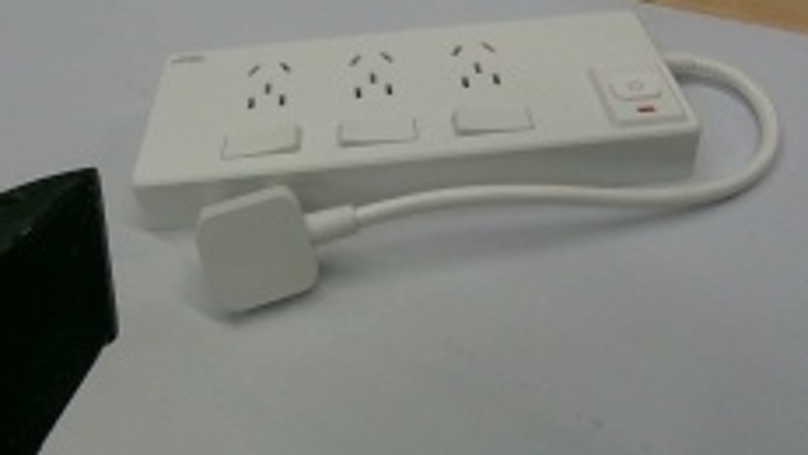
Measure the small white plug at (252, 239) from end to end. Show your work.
True size ≈ 3.9 cm
Endpoints: (239, 197), (272, 304)
Apparent size = √((272 − 239)² + (304 − 197)²) = 112 px
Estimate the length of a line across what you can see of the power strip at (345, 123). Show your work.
True size ≈ 21.0 cm
Endpoints: (144, 143), (681, 92)
Apparent size = √((681 − 144)² + (143 − 92)²) = 539 px
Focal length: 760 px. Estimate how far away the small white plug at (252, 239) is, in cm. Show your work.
Distance from the camera = focal length × true size ÷ apparent size = 760 × 3.9 ÷ 112 = 26.5 cm
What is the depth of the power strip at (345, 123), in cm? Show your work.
Distance from the camera = focal length × true size ÷ apparent size = 760 × 21.0 ÷ 539 = 29.6 cm
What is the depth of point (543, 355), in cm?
24.0
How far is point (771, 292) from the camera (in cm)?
25.1
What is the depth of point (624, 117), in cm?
28.4
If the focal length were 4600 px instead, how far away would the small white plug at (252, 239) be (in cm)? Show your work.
Distance from the camera = focal length × true size ÷ apparent size = 4600 × 3.9 ÷ 112 = 160.2 cm
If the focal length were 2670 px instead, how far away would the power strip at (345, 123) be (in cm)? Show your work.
Distance from the camera = focal length × true size ÷ apparent size = 2670 × 21.0 ÷ 539 = 104.0 cm
